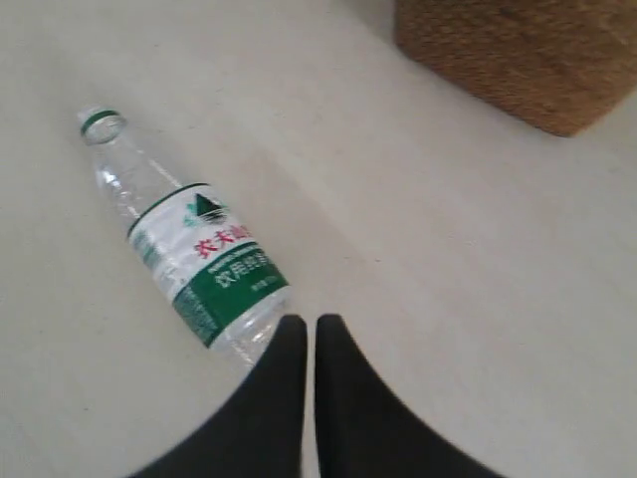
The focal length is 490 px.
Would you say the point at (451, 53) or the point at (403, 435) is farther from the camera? point at (451, 53)
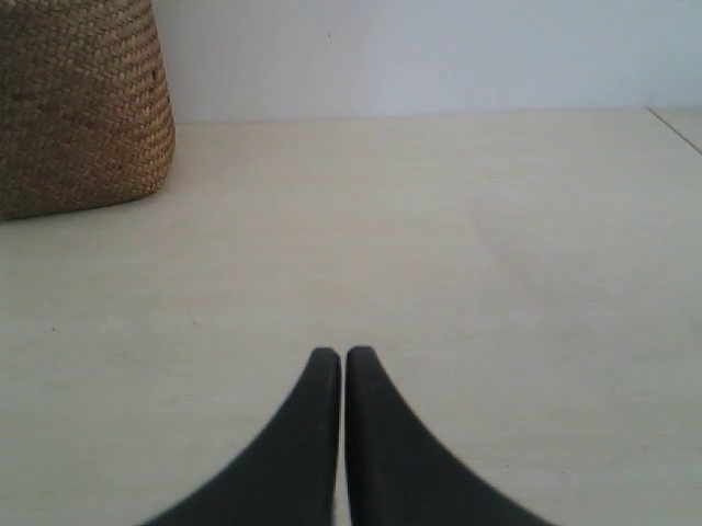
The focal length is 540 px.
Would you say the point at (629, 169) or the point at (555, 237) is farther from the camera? point at (629, 169)
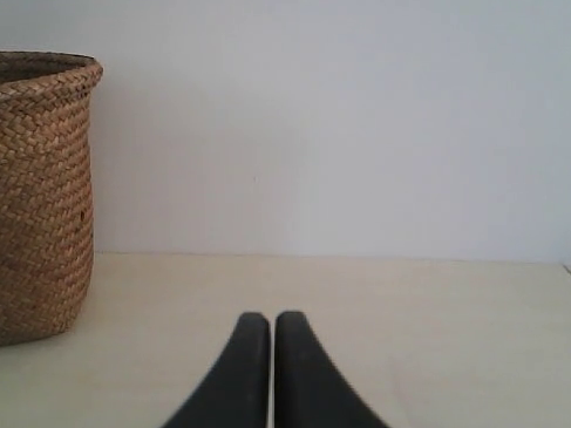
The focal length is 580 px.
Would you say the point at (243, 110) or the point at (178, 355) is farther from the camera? point at (243, 110)
